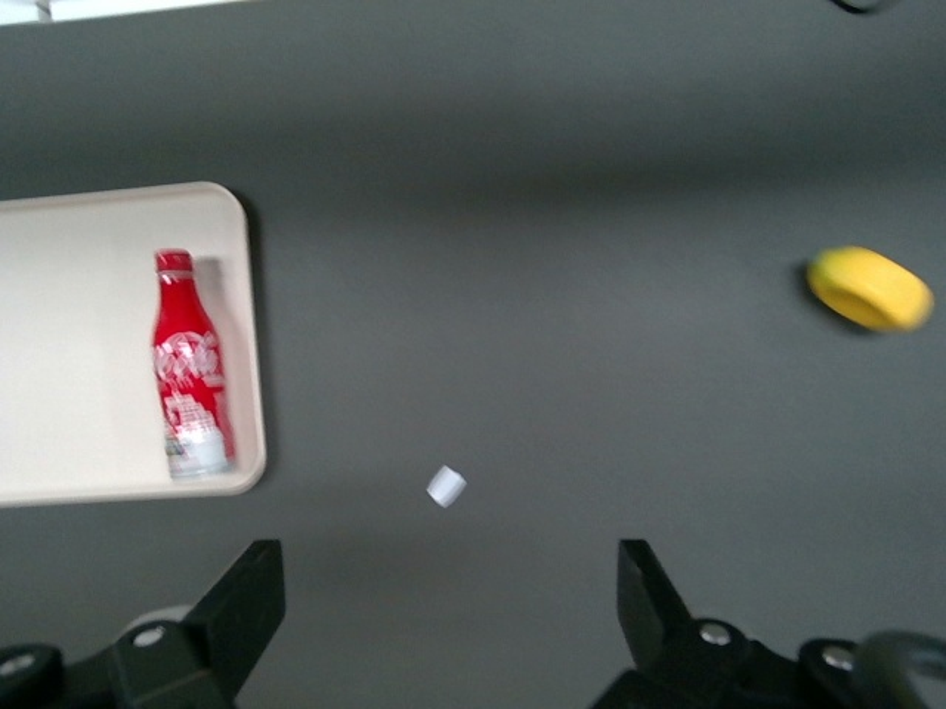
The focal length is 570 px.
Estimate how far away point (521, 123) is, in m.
0.485
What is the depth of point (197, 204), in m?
0.506
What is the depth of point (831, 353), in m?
0.473
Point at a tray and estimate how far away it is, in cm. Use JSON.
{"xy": [76, 341], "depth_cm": 51.7}
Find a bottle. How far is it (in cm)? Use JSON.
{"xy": [188, 377], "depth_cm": 46.8}
